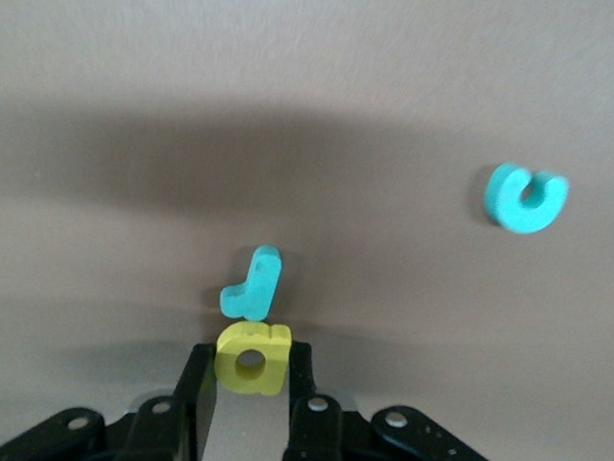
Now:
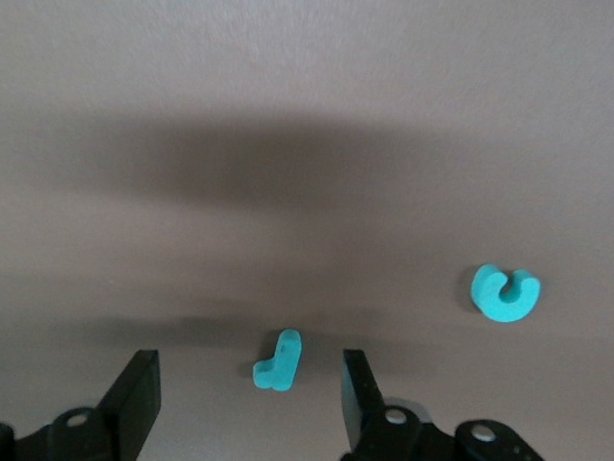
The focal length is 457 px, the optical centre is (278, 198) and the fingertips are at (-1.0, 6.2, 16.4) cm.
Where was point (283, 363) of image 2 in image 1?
[258, 286]
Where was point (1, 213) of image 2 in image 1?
out of view
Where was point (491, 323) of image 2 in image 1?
[506, 238]
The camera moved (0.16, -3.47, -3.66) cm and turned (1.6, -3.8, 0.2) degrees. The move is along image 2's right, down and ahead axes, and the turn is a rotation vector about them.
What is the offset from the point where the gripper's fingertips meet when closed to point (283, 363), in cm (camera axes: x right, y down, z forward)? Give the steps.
Match in image 1: (258, 286)
Lens distortion: small
With the camera's turn undone = (258, 286) rotated by (-1.6, 3.8, -0.2) degrees = (289, 299)
Shift in y = 299 - 363 = -64 px
Pixels from centre = 299 - 198 = 101 px
Depth = (focal length * move down - pixels from centre * move ahead) / shift = (457 * (-3.47) - 101 * (-3.66)) / (-64) = (-1585.79 - (-369.66)) / (-64) = -1216.13 / (-64) = 19.0 cm
Right of the camera = (x - centre x) * depth / focal length = (283 - 278) * 19.0 / 457 = 0.2 cm
Down from the camera = (y - centre y) * depth / focal length = (363 - 198) * 19.0 / 457 = 6.9 cm
Offset = (right, down, depth) - fingertips = (0.2, 6.9, 19.0) - (-1.0, 6.2, 16.4) = (1.2, 0.7, 2.6) cm
Between the fingers? no
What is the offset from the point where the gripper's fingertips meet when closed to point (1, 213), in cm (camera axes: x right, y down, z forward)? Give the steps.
Match in image 1: out of view, so can't triangulate
Estimated depth: about 17.1 cm
Right of the camera = (x - centre x) * depth / focal length = (1 - 278) * 17.1 / 457 = -10.4 cm
Down from the camera = (y - centre y) * depth / focal length = (213 - 198) * 17.1 / 457 = 0.6 cm
Offset = (right, down, depth) - fingertips = (-10.4, 0.6, 17.1) - (-1.0, 6.2, 16.4) = (-9.4, -5.6, 0.7) cm
Between the fingers? no
